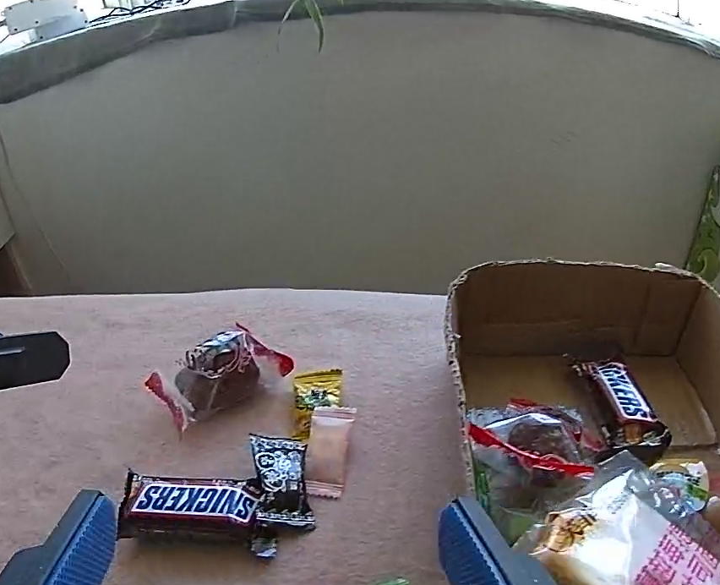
(1) Quick one: depth of the black-and-white packet @ (283, 478) (mm)?
Solution: 224
